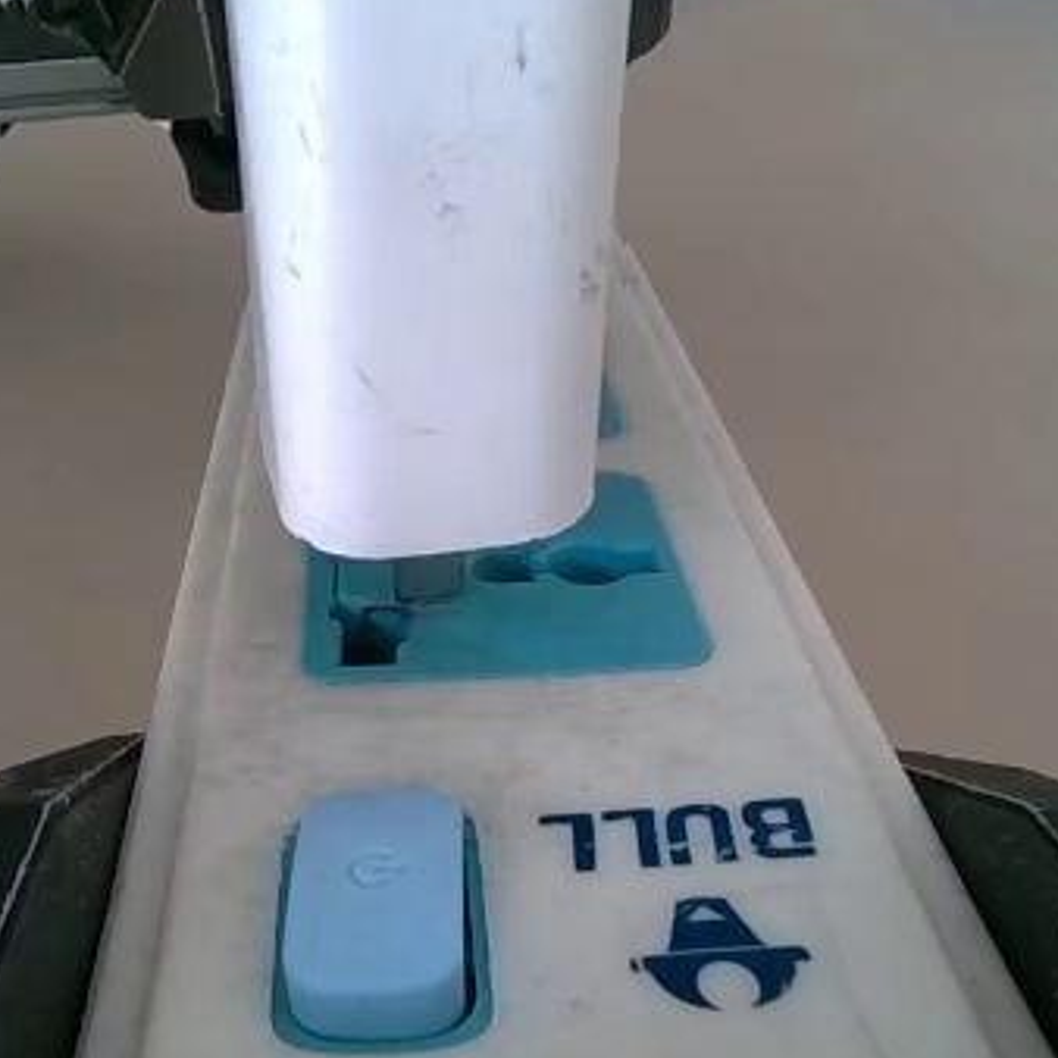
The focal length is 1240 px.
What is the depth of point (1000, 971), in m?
0.07
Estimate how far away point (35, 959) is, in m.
0.07
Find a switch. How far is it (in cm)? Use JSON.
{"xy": [374, 943], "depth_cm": 7.1}
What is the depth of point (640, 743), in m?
0.09
